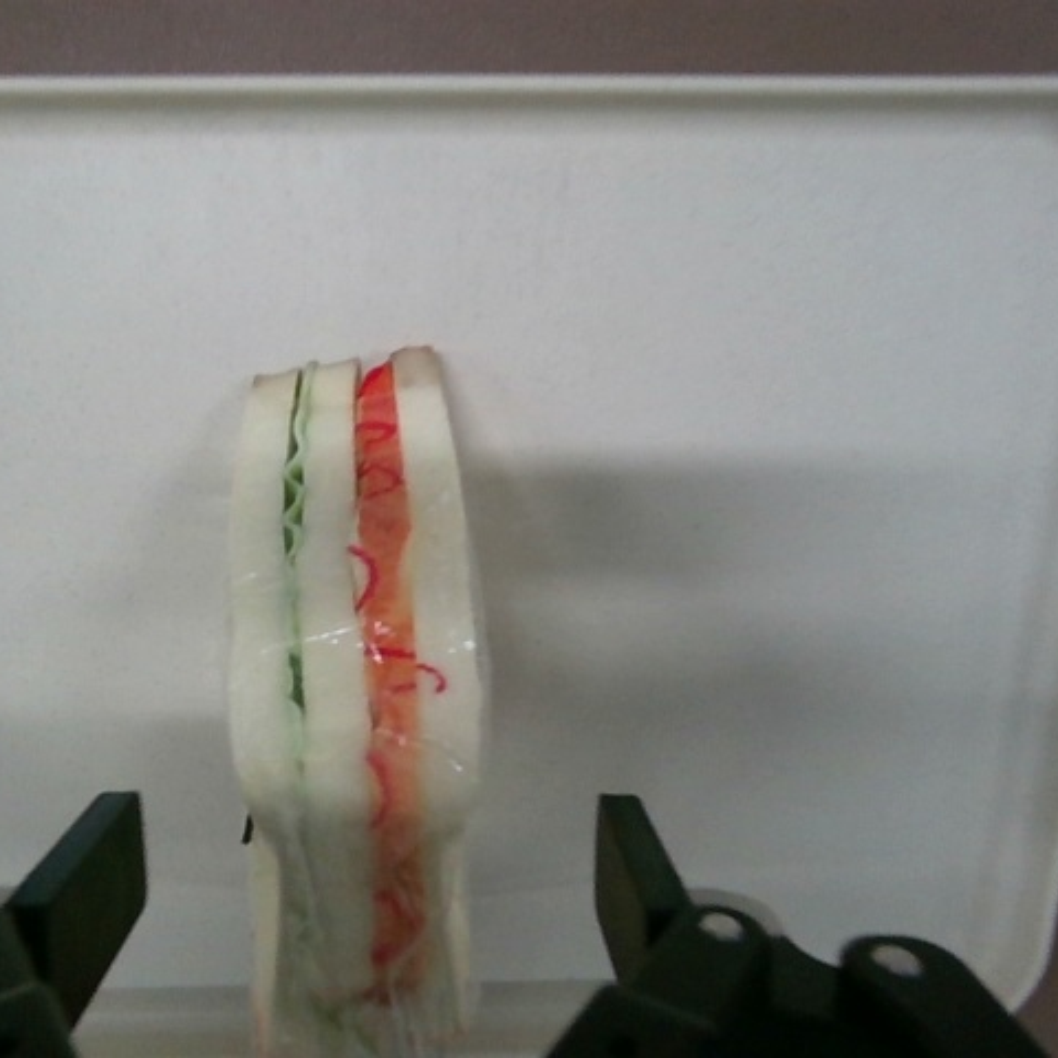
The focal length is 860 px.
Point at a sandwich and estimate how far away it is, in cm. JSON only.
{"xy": [358, 706], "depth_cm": 14.5}
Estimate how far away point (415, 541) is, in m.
0.159
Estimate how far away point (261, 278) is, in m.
0.209
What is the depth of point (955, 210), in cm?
20.7
